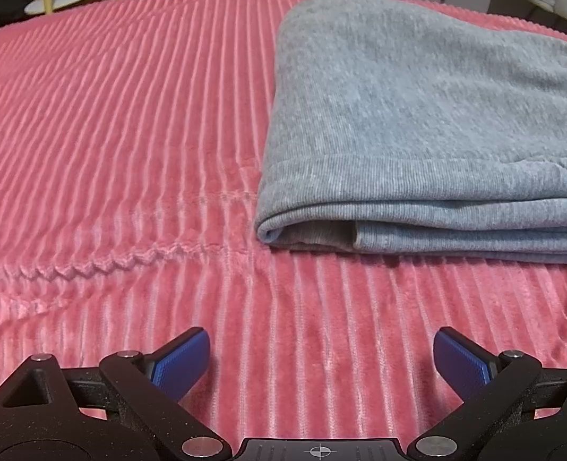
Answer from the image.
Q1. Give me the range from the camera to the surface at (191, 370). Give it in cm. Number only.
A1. 12

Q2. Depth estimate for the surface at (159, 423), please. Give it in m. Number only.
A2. 0.07

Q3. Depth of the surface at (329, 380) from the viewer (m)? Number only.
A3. 0.16

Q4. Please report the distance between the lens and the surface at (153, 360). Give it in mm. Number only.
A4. 100

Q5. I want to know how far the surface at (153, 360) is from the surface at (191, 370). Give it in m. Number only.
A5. 0.02

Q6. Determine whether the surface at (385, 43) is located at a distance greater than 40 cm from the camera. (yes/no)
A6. No

